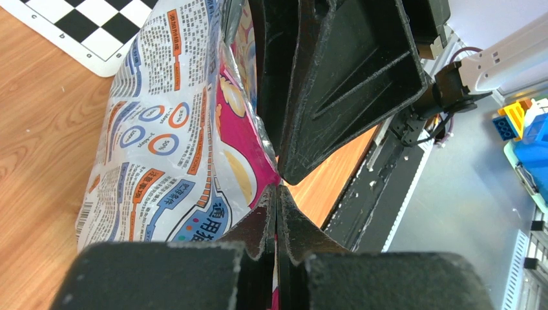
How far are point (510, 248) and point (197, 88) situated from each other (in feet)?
2.645

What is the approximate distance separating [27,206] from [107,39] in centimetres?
23.5

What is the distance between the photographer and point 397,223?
533 millimetres

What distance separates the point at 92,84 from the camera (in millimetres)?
367

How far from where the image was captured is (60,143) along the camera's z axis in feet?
1.114

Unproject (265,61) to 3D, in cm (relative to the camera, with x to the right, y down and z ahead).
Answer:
(-0.7, -4.9, 14.1)

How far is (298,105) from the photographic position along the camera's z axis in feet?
0.392

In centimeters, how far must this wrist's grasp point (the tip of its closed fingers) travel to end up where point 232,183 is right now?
3.7

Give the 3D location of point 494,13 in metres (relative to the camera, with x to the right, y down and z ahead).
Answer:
(0.526, -0.353, 0.676)

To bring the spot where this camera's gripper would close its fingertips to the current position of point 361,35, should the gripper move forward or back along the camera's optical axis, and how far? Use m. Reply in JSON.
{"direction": "back", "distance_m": 0.030}

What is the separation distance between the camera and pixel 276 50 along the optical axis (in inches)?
5.59

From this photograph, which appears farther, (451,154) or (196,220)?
(451,154)

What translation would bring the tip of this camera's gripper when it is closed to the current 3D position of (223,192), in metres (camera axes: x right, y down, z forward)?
(-0.035, 0.005, 0.033)

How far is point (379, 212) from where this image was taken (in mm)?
520

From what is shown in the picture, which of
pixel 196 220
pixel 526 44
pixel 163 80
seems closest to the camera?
pixel 196 220

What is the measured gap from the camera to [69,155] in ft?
1.119

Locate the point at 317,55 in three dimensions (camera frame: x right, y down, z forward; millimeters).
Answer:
(15, -39, 107)

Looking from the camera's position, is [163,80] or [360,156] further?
[360,156]

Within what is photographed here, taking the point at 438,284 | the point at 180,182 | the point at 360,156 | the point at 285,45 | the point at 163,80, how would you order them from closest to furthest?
the point at 438,284 < the point at 285,45 < the point at 180,182 < the point at 163,80 < the point at 360,156

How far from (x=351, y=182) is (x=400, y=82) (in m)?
0.394

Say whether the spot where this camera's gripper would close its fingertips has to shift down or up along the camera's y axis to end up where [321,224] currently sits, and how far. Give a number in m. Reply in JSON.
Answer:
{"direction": "down", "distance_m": 0.094}

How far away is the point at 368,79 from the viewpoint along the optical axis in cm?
12.3

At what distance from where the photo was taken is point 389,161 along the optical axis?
55.7 cm

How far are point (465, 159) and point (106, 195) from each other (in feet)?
2.383

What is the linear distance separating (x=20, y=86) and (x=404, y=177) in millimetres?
622

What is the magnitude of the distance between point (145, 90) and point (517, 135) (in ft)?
2.844

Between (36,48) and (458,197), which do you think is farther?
(458,197)
